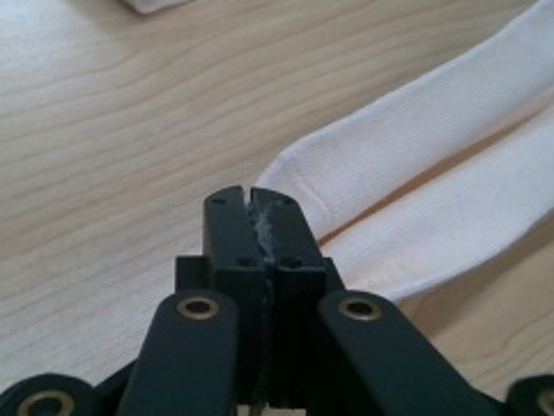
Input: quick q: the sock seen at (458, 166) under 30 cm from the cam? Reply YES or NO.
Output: YES
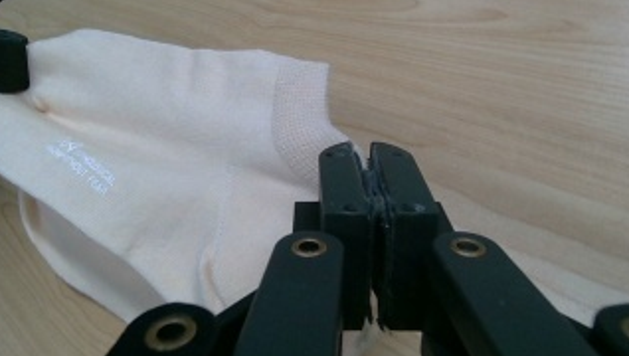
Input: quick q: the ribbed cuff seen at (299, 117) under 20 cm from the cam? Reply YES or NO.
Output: YES
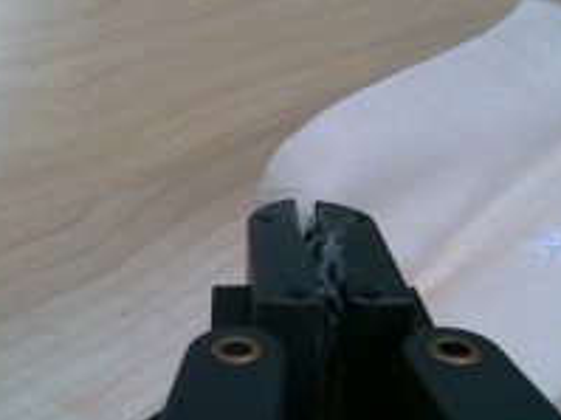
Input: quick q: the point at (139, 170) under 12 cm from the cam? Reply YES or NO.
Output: NO
